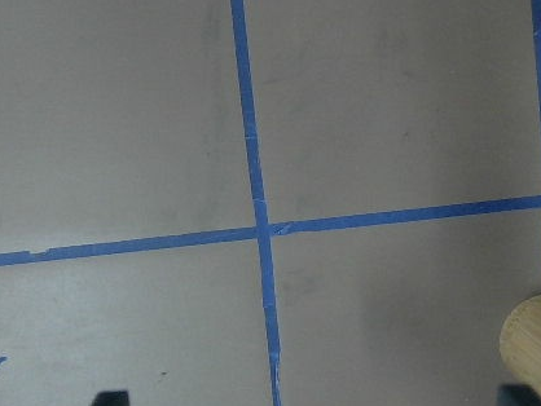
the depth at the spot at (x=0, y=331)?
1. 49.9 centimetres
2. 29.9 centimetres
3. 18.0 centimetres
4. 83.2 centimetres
1.

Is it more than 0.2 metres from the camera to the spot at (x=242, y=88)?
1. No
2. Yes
2.

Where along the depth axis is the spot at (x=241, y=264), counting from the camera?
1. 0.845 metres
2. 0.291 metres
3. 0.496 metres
3.

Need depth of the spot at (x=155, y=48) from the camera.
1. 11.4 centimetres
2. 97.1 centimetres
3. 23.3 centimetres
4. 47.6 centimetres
4.

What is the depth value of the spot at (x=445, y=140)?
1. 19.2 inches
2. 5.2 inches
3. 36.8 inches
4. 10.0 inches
1.

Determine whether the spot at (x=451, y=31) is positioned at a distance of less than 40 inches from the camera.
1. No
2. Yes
2.

